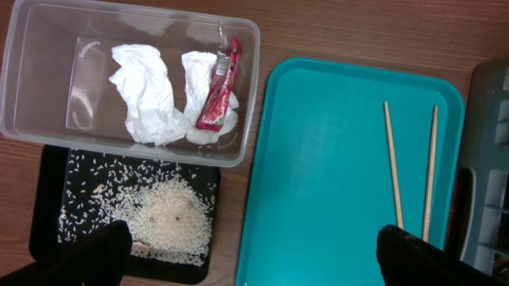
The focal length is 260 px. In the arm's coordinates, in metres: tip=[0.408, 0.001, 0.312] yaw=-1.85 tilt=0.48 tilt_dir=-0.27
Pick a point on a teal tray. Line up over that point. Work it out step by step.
Teal tray: pixel (318, 199)
Where the gripper would land: (254, 171)
Gap right in the picture ~ 0.100 m
Gap up in the picture ~ -0.043 m
Picture right, in the arm's axes = (cos(yaw), sin(yaw)) = (cos(-1.85), sin(-1.85)) = (-0.276, -0.961)
Picture up, in the arm's axes = (-sin(yaw), cos(yaw)) = (0.961, -0.276)
Move = gap right * picture right + gap up * picture up = 0.100 * (-0.276, -0.961) + (-0.043) * (0.961, -0.276) = (-0.069, -0.084) m
Target = tip + move = (0.408, 0.001) + (-0.069, -0.084) = (0.339, -0.083) m
Distance to move = sqrt((-0.069)**2 + (-0.084)**2) = 0.109 m
Lined up before moving (within 0.02 m)? 0.109 >= 0.02, so no
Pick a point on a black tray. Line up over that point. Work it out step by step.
Black tray: pixel (48, 206)
Where the gripper would land: (254, 171)
Gap right in the picture ~ -0.316 m
Gap up in the picture ~ -0.058 m
Picture right, in the arm's axes = (cos(yaw), sin(yaw)) = (cos(-1.85), sin(-1.85)) = (-0.276, -0.961)
Picture up, in the arm's axes = (-sin(yaw), cos(yaw)) = (0.961, -0.276)
Move = gap right * picture right + gap up * picture up = -0.316 * (-0.276, -0.961) + (-0.058) * (0.961, -0.276) = (0.031, 0.320) m
Target = tip + move = (0.408, 0.001) + (0.031, 0.320) = (0.439, 0.321) m
Distance to move = sqrt(0.031**2 + 0.320**2) = 0.321 m
Lined up before moving (within 0.02 m)? 0.321 >= 0.02, so no
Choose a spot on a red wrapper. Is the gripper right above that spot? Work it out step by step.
Red wrapper: pixel (216, 91)
Where the gripper would land: (254, 171)
Gap right in the picture ~ -0.056 m
Gap up in the picture ~ 0.115 m
Picture right, in the arm's axes = (cos(yaw), sin(yaw)) = (cos(-1.85), sin(-1.85)) = (-0.276, -0.961)
Picture up, in the arm's axes = (-sin(yaw), cos(yaw)) = (0.961, -0.276)
Move = gap right * picture right + gap up * picture up = -0.056 * (-0.276, -0.961) + 0.115 * (0.961, -0.276) = (0.126, 0.022) m
Target = tip + move = (0.408, 0.001) + (0.126, 0.022) = (0.534, 0.023) m
Distance to move = sqrt(0.126**2 + 0.022**2) = 0.128 m
Lined up (within 0.02 m)? 0.128 >= 0.02, so no
